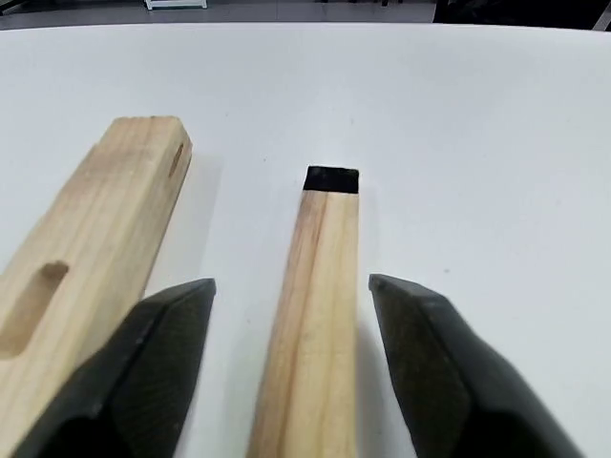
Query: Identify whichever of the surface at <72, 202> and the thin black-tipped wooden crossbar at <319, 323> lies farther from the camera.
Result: The surface at <72, 202>.
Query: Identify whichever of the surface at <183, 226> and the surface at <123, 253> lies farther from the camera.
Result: The surface at <183, 226>.
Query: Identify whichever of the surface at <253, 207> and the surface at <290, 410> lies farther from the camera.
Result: The surface at <253, 207>.
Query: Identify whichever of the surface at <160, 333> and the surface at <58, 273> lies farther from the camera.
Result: The surface at <58, 273>.
